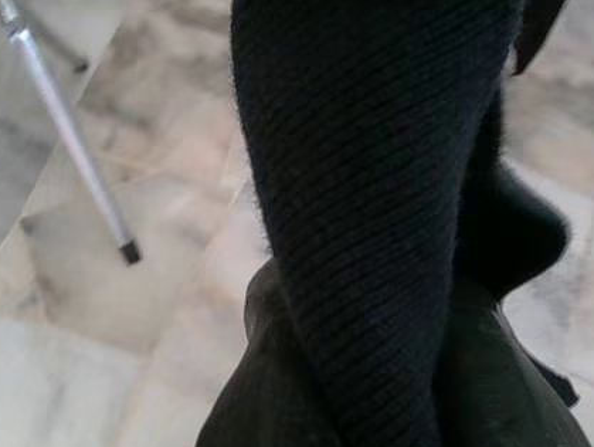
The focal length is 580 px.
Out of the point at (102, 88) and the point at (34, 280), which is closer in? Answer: The point at (34, 280)
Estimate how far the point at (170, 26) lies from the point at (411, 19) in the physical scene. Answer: 120.0 cm
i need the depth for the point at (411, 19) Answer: 5.6 cm
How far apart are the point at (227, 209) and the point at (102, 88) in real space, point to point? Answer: 36.7 cm
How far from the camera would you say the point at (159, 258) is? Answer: 88.9 cm
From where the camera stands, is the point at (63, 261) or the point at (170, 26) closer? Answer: The point at (63, 261)
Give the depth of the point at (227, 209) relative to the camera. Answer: 92.8 cm
